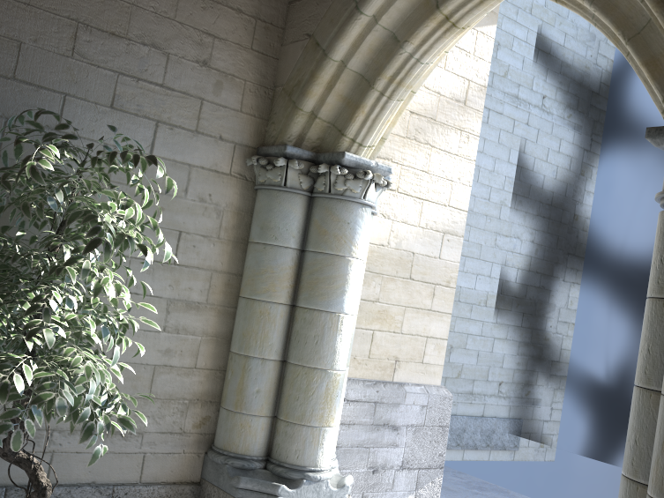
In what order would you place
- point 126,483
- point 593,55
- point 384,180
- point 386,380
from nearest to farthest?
point 126,483
point 384,180
point 386,380
point 593,55

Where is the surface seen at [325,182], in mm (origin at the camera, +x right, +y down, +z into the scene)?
(-25, -268, 3167)

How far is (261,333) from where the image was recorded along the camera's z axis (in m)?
3.15

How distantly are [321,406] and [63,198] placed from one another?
1361 millimetres

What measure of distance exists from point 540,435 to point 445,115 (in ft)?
5.87

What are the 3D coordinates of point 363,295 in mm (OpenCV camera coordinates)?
(151, 224, 3732)

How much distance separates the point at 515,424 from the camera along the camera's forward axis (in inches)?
171

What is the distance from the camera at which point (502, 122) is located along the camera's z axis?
7.18 metres

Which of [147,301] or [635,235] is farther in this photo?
[635,235]

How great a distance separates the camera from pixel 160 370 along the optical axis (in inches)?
122

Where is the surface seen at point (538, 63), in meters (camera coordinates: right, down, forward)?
(1.23, -1.10, 4.67)

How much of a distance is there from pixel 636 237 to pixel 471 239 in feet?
9.98

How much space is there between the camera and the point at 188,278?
3159 millimetres

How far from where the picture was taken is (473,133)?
4.14 m

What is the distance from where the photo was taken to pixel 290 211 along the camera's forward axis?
319 centimetres

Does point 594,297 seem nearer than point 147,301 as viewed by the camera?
No

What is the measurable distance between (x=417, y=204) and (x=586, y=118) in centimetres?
117

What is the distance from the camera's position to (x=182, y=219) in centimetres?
313

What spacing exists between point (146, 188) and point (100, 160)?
0.88 ft

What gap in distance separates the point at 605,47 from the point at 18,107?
311 cm

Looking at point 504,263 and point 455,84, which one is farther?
point 504,263

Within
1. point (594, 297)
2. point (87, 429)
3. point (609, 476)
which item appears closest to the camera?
point (87, 429)

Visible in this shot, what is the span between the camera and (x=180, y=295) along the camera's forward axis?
3140mm
